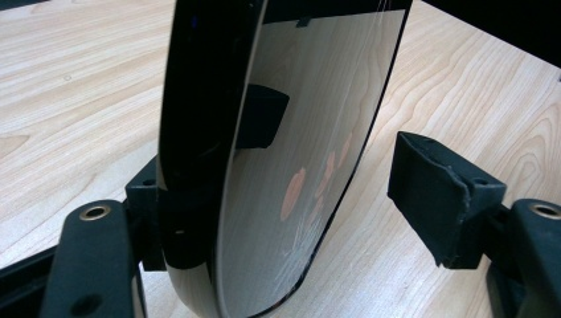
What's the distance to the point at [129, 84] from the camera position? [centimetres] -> Roughly 25.9 cm.
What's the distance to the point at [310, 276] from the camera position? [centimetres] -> Roughly 18.3 cm.
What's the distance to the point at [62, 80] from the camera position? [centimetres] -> Roughly 25.1 cm.
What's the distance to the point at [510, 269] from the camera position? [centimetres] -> Roughly 6.8 cm.
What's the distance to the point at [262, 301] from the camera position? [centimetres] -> Roughly 13.0 cm.
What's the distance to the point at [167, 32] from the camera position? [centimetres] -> Roughly 31.5 cm.
